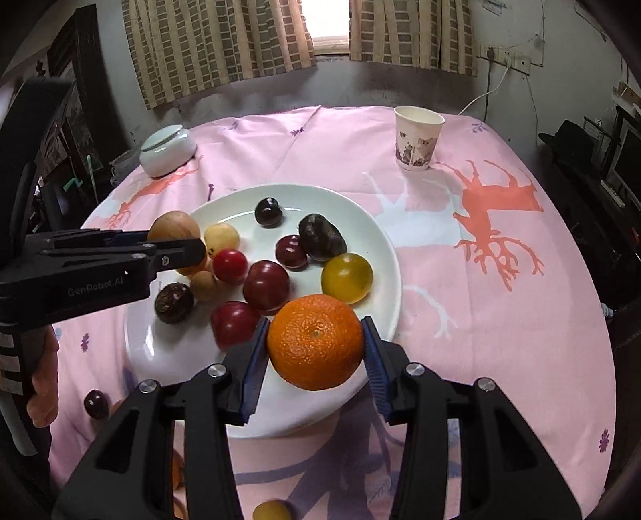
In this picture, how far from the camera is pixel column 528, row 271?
7.1in
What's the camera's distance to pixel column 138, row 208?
14.5in
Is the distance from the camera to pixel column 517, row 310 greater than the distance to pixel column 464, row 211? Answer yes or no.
No
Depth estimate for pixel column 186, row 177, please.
15.8in
